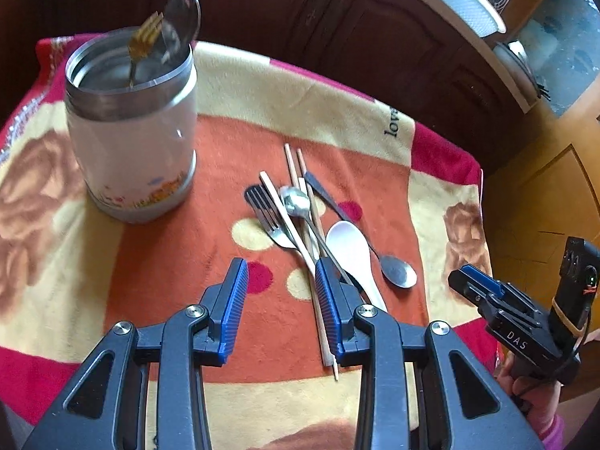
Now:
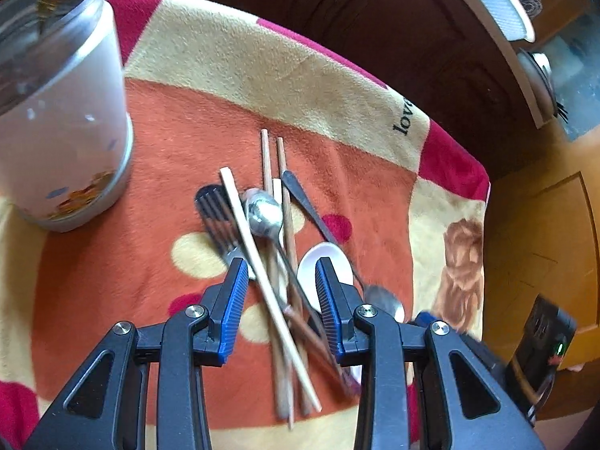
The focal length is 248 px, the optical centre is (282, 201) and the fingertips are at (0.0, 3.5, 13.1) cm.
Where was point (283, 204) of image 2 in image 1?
[309, 195]
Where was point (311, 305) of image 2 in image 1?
[342, 267]
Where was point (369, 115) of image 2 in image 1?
[363, 125]
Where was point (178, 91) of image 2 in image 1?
[219, 119]
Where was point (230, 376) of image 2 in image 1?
[281, 330]
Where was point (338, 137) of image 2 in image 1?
[342, 145]
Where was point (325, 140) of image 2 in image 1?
[333, 148]
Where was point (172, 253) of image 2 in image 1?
[231, 233]
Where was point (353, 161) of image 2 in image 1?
[356, 162]
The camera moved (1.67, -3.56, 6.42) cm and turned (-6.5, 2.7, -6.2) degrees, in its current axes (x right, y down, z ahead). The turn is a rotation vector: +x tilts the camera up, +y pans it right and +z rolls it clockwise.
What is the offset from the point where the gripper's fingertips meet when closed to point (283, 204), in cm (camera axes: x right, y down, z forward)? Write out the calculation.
Match in image 1: (309, 195)
Lens distortion: small
Corrected for the turn = (309, 195) rotated by (6.5, -2.7, 6.2) degrees = (299, 169)
Parallax in y = 169 - 204 = -35 px
Pixels from centre = 169 - 201 = -32 px
Depth = (focal length × move down - pixels from centre × move ahead) / parallax = (248 × (-3.56) - (-32) × 6.42) / (-35) = (-882.88 - (-205.44)) / (-35) = -677.44 / (-35) = 19.4 cm
Right of the camera = (x - centre x) × depth / focal length = (283 - 282) × 19.4 / 248 = 0.1 cm
Down from the camera = (y - centre y) × depth / focal length = (204 - 201) × 19.4 / 248 = 0.2 cm
Offset = (right, down, depth) - fingertips = (0.1, 0.2, 19.4) - (0.0, 3.5, 13.1) = (0.1, -3.3, 6.3) cm
Is that point where the fingertips would close? no
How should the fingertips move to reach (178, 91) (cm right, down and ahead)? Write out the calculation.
Match in image 1: (219, 119)
Lens distortion: too large to triangulate
Depth by eye ≈ 17.9 cm
Right of the camera ≈ -8.7 cm
Down from the camera ≈ -9.2 cm
Offset = (right, down, depth) - fingertips = (-8.7, -9.2, 17.9) - (0.0, 3.5, 13.1) = (-8.7, -12.7, 4.8) cm
Is that point where the fingertips would close? no
